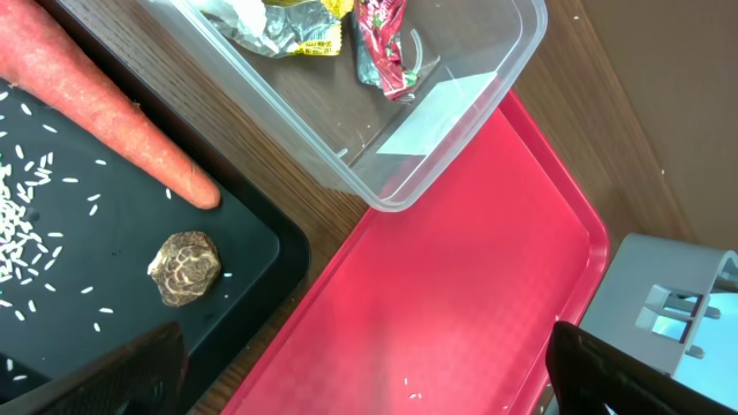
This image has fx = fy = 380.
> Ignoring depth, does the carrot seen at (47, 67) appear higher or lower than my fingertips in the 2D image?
higher
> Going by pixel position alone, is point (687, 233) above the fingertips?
yes
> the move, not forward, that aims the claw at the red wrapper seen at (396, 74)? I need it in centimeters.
right 2 centimeters and up 4 centimeters
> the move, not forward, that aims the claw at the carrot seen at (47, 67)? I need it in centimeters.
left 15 centimeters and up 5 centimeters
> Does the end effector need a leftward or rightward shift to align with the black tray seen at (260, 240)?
left
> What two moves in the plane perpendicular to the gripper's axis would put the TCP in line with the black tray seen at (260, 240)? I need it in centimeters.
left 8 centimeters and down 7 centimeters
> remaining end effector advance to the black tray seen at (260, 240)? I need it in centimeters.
16 centimeters
